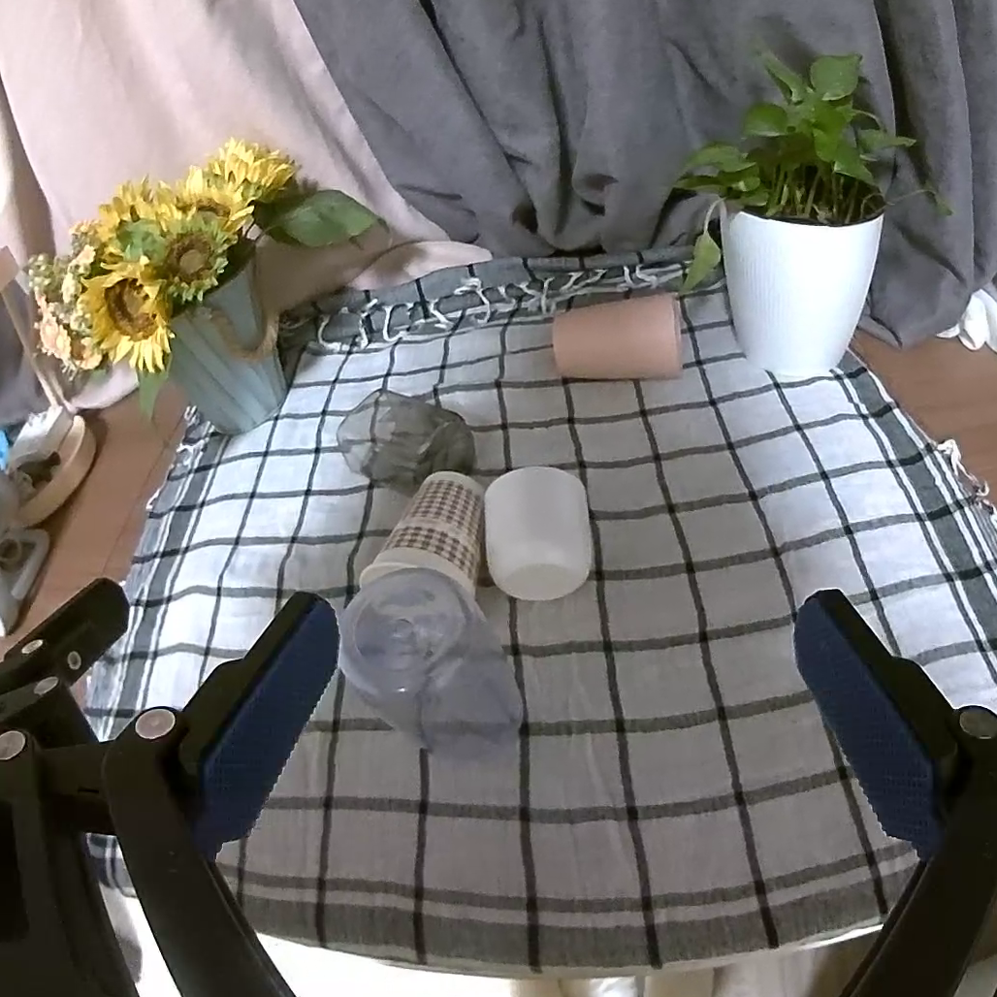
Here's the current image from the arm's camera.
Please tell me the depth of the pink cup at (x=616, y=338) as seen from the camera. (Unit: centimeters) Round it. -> 49cm
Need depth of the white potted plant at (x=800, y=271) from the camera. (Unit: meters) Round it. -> 0.42m
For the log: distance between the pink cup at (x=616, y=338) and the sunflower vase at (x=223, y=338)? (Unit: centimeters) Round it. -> 35cm
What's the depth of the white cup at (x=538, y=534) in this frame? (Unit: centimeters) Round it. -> 35cm
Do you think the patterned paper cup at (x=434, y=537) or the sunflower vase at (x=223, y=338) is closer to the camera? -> The patterned paper cup
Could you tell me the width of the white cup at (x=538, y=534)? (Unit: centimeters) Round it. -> 6cm
